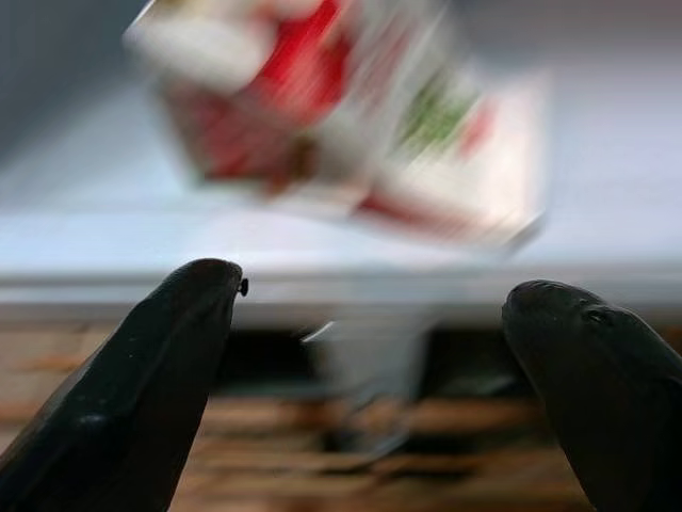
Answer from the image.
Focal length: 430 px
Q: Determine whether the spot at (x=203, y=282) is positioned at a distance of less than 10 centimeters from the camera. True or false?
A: True
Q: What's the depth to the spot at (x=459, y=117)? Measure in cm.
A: 16.3
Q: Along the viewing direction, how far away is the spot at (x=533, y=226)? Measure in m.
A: 0.140
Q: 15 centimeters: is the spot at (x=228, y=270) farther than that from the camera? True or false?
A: False
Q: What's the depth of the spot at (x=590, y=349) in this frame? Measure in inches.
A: 2.8
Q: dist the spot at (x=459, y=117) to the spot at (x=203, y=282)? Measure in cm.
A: 12.1
